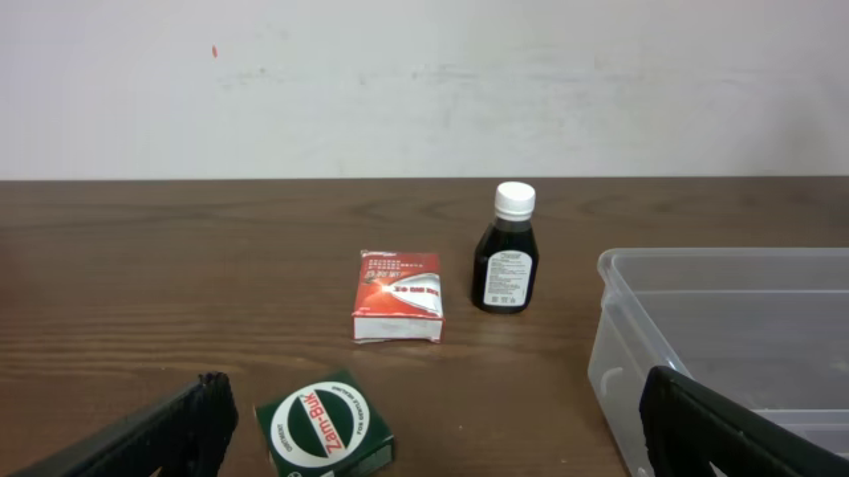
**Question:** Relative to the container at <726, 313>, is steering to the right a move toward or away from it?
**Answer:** toward

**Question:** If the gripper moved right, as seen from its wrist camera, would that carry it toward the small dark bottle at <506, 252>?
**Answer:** yes

